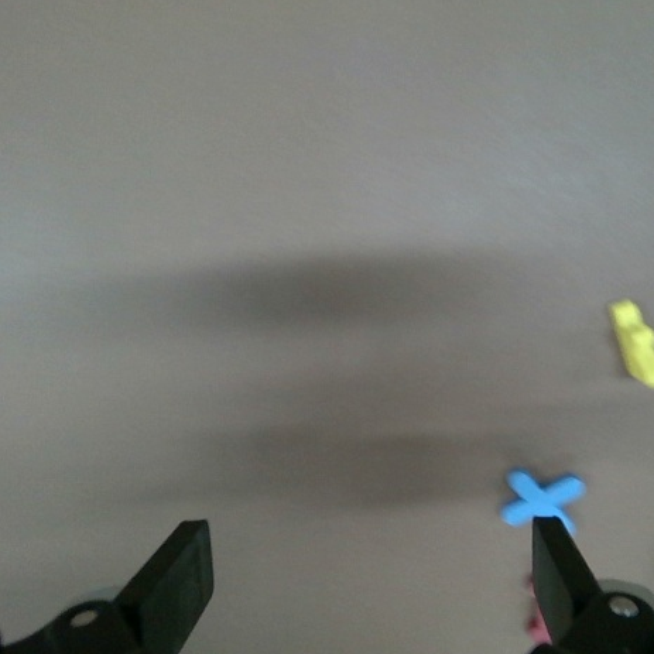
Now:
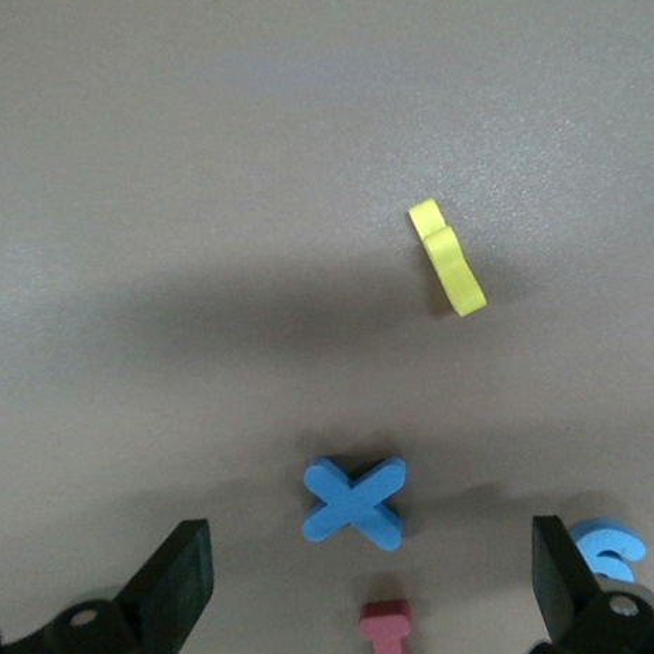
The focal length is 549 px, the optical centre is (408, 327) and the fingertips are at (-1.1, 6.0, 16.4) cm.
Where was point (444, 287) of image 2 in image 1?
[631, 363]
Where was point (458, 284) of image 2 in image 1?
[648, 366]
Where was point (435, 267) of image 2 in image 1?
[625, 347]
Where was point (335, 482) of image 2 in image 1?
[534, 487]
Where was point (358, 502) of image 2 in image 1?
[547, 502]
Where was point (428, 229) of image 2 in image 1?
[629, 325]
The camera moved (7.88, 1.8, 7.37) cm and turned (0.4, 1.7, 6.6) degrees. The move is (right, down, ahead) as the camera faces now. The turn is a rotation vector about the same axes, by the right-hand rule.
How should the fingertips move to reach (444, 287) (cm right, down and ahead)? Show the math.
In image 1: (631, 363)
Lens distortion: small
Without the rotation = (631, 363) rotated by (-0.4, -1.7, -6.6) degrees = (615, 342)
Disparity in x = 615 - 444 = 171 px
Pixels from centre = 615 - 408 = 207 px
Depth = (focal length · move right - pixels from centre · move ahead) / disparity = (549 · 7.88 - 207 · 7.37) / 171 = (4326.12 - 1525.59) / 171 = 2800.53 / 171 = 16.4 cm
Right of the camera = (x - centre x) · depth / focal length = (444 - 408) · 16.4 / 549 = 1.1 cm
Down from the camera = (y - centre y) · depth / focal length = (287 - 327) · 16.4 / 549 = -1.2 cm
From the fingertips = (right, down, depth) - fingertips = (1.1, -1.2, 16.4) - (-1.1, 6.0, 16.4) = (2.2, -7.2, 0.0) cm
Would closing now pinch that exact spot? no
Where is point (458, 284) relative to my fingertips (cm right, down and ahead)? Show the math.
In image 1: (648, 366)
Lens distortion: small
Without the rotation = (648, 366) rotated by (-0.4, -1.7, -6.6) degrees = (632, 343)
Disparity in x = 632 - 458 = 174 px
Pixels from centre = 632 - 408 = 224 px
Depth = (focal length · move right - pixels from centre · move ahead) / disparity = (549 · 7.88 - 224 · 7.37) / 174 = (4326.12 - 1650.88) / 174 = 2675.24 / 174 = 15.4 cm
Right of the camera = (x - centre x) · depth / focal length = (458 - 408) · 15.4 / 549 = 1.4 cm
Down from the camera = (y - centre y) · depth / focal length = (284 - 327) · 15.4 / 549 = -1.2 cm
From the fingertips = (right, down, depth) - fingertips = (1.4, -1.2, 15.4) - (-1.1, 6.0, 16.4) = (2.5, -7.2, -1.0) cm
Would closing now pinch that exact spot? no
